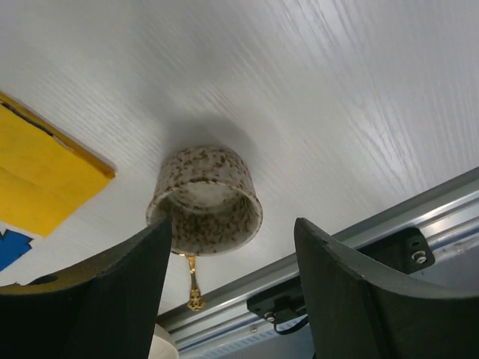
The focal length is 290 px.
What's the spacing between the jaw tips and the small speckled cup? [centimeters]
6.7 centimeters.
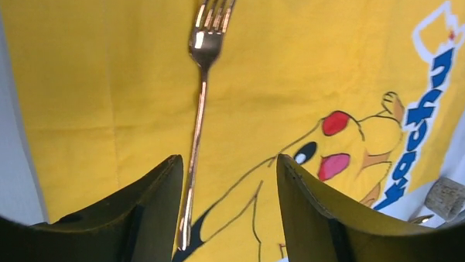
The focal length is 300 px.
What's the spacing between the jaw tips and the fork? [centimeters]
8.7 centimeters.
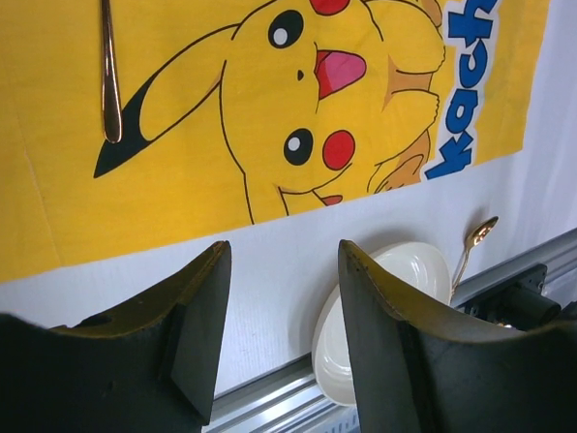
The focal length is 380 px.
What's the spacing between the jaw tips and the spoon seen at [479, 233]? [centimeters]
41.4 centimeters.
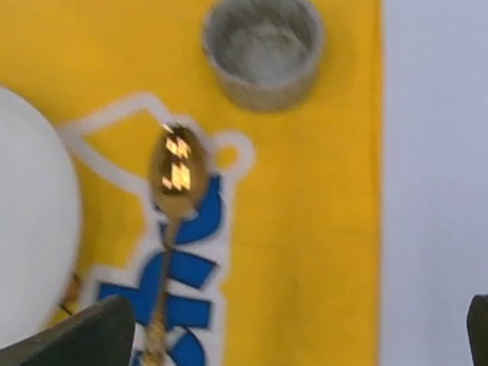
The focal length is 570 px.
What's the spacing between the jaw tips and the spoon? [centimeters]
20.0 centimeters.
